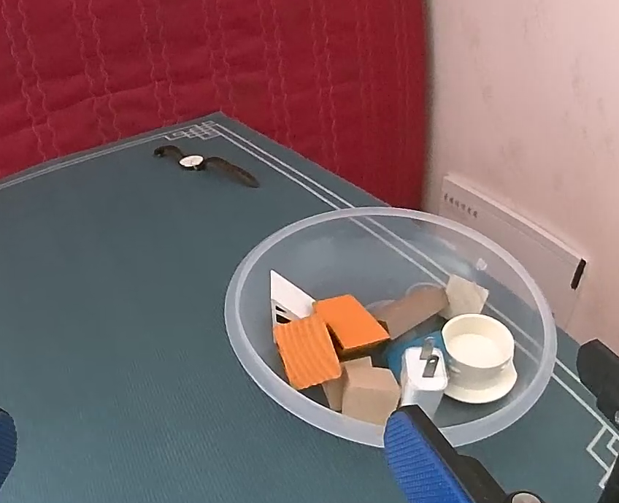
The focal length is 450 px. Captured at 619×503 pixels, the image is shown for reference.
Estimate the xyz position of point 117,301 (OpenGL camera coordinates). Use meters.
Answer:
(-0.149, -0.039, -0.328)

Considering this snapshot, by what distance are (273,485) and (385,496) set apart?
0.195ft

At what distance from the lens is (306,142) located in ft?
2.682

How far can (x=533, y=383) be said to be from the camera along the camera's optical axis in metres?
0.229

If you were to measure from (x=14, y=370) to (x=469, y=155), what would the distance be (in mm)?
920

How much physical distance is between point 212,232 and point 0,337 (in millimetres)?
212

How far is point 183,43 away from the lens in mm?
622

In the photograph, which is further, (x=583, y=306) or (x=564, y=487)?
(x=583, y=306)

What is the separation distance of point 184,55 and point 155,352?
1.690ft

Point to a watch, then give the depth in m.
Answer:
[205, 163], 0.519 m

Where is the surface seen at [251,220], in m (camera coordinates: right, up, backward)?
(-0.055, 0.029, -0.428)

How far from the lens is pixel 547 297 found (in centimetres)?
82.6

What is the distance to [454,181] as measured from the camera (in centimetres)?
98.3

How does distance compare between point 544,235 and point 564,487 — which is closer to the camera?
point 564,487

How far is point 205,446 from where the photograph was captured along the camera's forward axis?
22.9 cm

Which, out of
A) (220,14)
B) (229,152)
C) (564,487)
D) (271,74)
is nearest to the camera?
(564,487)

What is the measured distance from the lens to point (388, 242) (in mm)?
378

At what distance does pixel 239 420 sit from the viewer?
0.246 m
